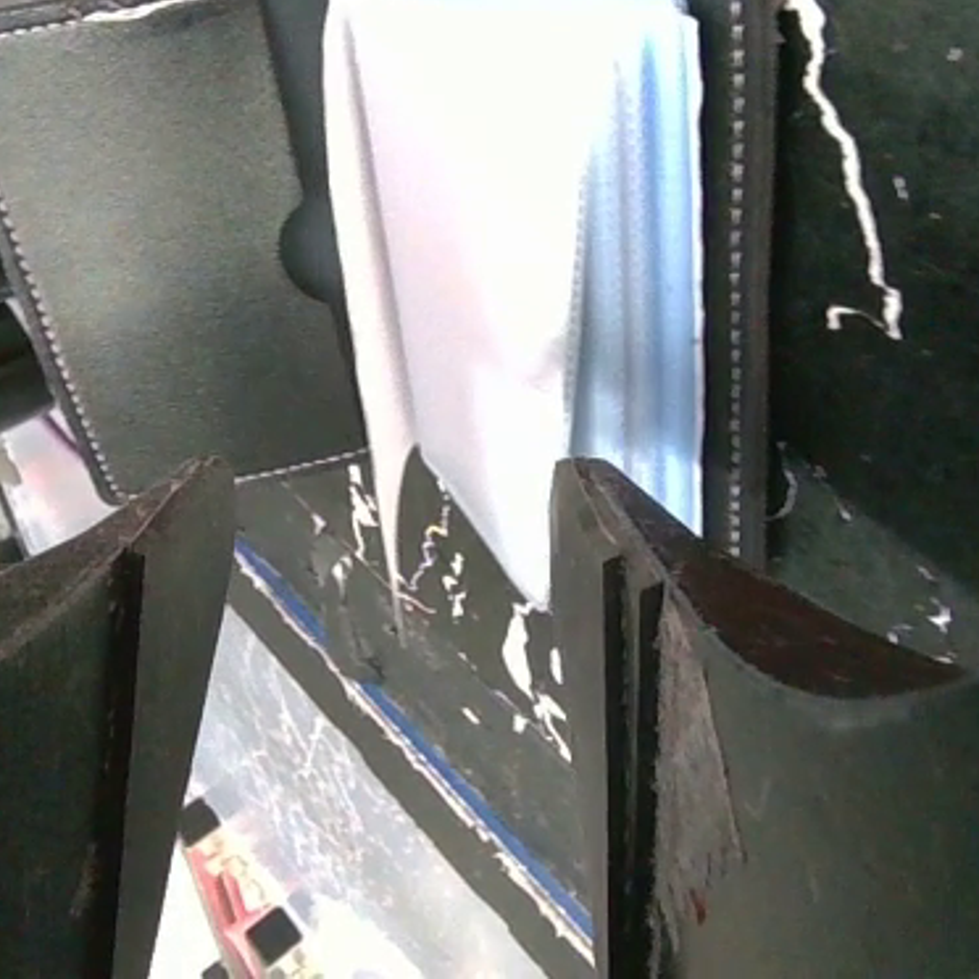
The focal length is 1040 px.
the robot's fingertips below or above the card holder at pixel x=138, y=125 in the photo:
below
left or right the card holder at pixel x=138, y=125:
left
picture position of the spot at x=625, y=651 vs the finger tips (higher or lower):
lower
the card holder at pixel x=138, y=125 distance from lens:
18.1 cm
